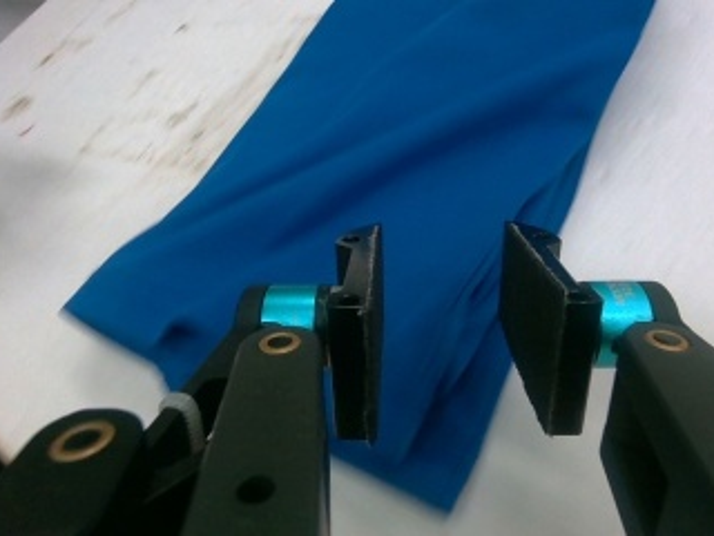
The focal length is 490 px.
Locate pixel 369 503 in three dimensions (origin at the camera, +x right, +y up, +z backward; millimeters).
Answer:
(4, -63, -130)

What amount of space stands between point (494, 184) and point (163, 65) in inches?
10.67

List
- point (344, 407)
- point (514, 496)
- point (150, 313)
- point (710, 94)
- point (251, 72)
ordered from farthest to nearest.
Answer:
point (251, 72) → point (150, 313) → point (710, 94) → point (514, 496) → point (344, 407)

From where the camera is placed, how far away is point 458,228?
162 millimetres

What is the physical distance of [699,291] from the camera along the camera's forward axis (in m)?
0.12

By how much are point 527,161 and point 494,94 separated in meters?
0.03

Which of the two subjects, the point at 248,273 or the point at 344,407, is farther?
the point at 248,273

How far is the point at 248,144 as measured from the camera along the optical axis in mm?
241

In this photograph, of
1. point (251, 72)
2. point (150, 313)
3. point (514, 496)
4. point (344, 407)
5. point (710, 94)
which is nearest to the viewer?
point (344, 407)

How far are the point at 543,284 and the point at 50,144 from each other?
366 mm

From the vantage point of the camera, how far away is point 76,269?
24.8 cm

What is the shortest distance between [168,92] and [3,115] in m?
0.20

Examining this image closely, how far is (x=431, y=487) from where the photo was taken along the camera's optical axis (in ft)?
0.41

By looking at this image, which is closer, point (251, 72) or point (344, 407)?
point (344, 407)

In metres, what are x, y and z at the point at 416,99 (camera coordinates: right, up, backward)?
(0.025, 0.071, -0.202)

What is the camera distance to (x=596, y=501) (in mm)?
108

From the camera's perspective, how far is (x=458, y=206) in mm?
167

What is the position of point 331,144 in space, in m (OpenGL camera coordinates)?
(-0.011, 0.053, -0.211)

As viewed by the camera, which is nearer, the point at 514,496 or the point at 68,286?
the point at 514,496

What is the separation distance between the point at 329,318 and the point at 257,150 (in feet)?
0.57

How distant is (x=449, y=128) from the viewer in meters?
0.18

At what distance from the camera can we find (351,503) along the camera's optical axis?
132 mm

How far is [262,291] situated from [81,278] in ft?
0.62
